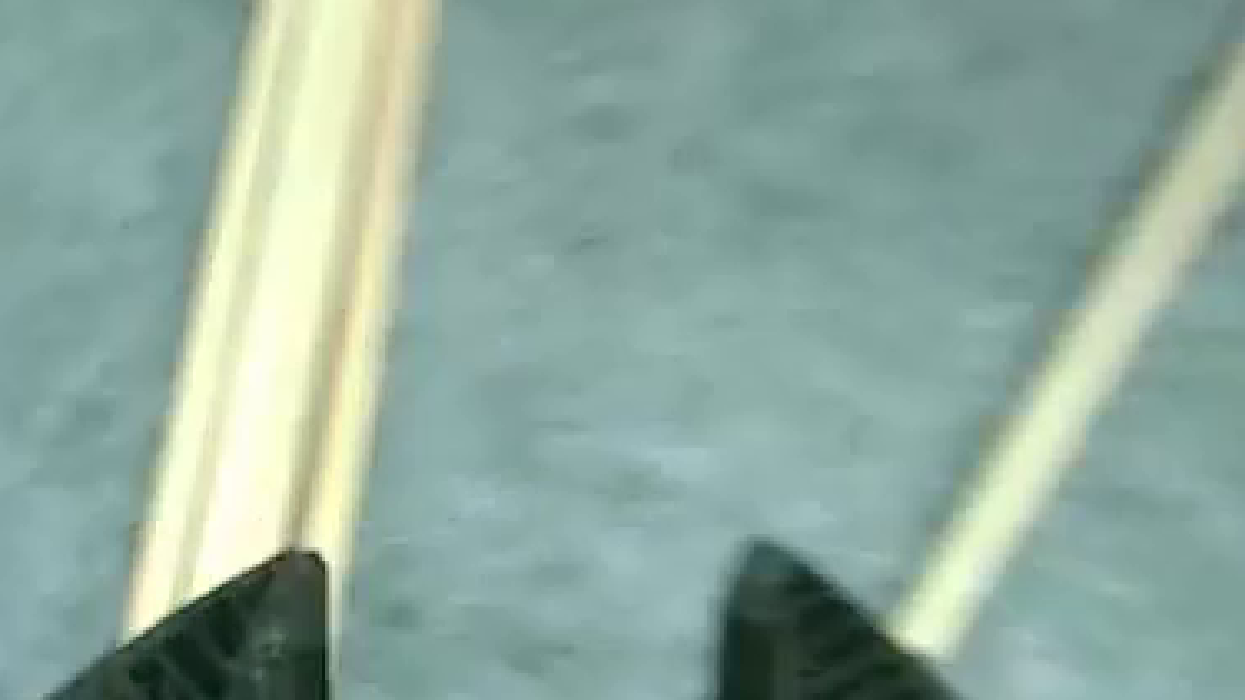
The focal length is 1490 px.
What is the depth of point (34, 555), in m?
0.201
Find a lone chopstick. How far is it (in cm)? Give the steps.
Position in the image: (1193, 177)
Endpoints: (1162, 163), (1230, 205)
Apparent size = √((1230 - 1162)² + (205 - 163)²) = 80 px
Actual size ≈ 1.2 cm
Depth = focal length × actual size / apparent size = 1490 × 1.2 / 80 = 22.4 cm
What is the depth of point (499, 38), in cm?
21.7
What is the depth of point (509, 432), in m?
0.207
